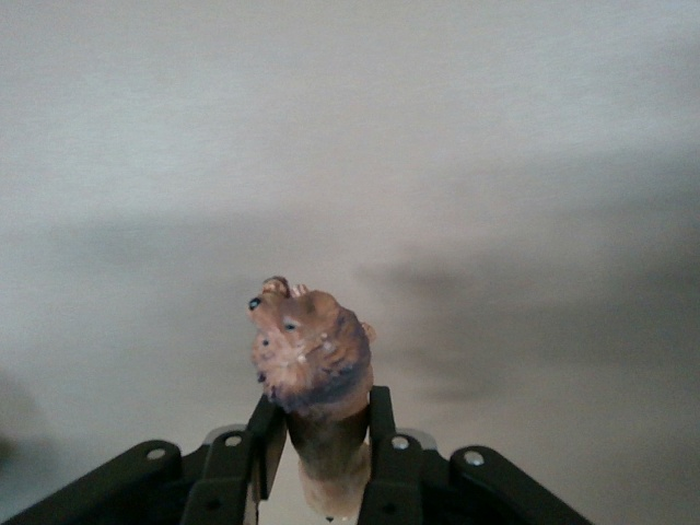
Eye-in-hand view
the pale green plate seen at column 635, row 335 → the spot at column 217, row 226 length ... no pale green plate in view
